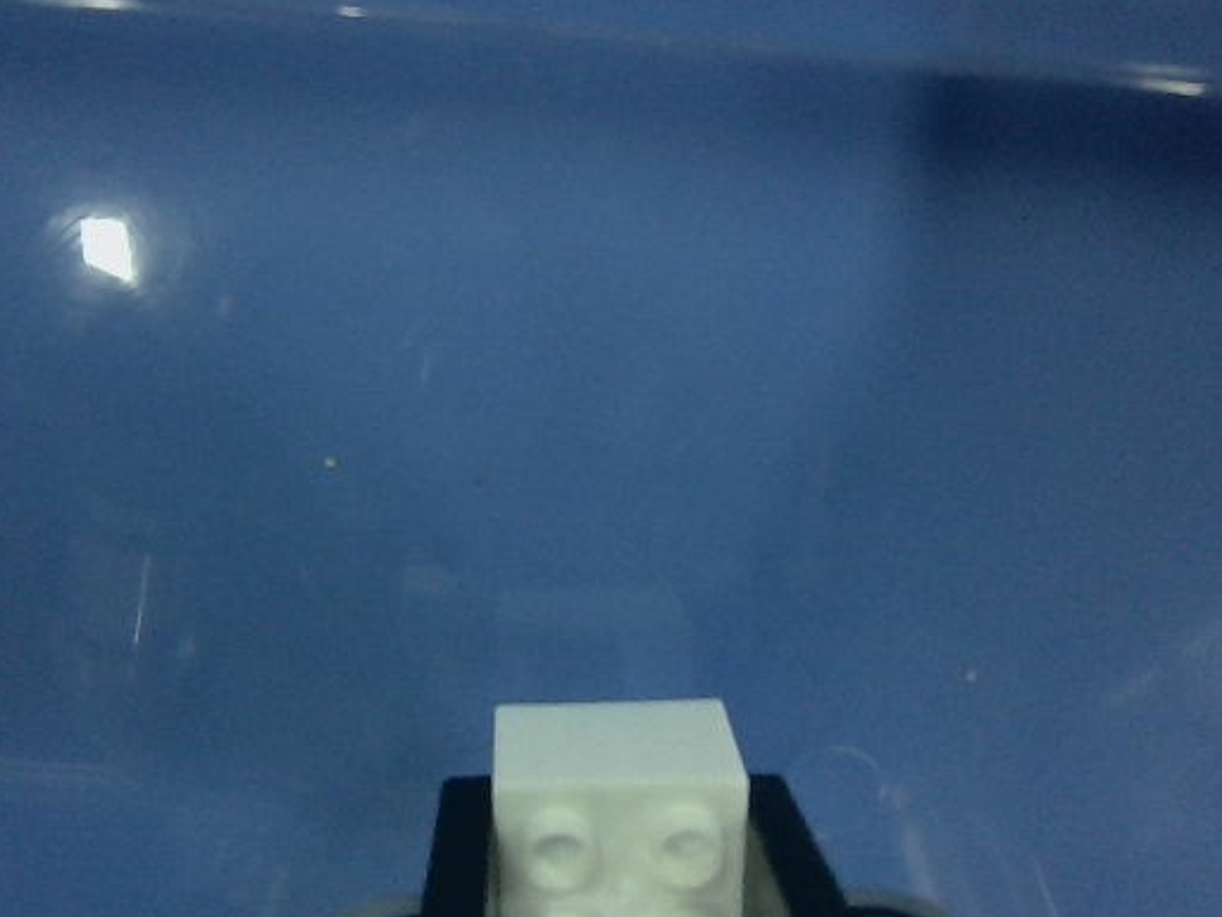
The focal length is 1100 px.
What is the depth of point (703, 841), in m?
0.137
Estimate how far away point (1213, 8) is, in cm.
13.6
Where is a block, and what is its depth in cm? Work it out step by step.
Position in the image: (618, 796)
Edge pixels: (496, 847), (744, 847)
Span in pixels = 744 − 496 = 248 px
Physical span ≈ 3.1 cm
Depth = focal length × physical span / span in pixels = 1100 × 3.1 / 248 = 13.8 cm
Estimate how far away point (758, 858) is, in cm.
13.8
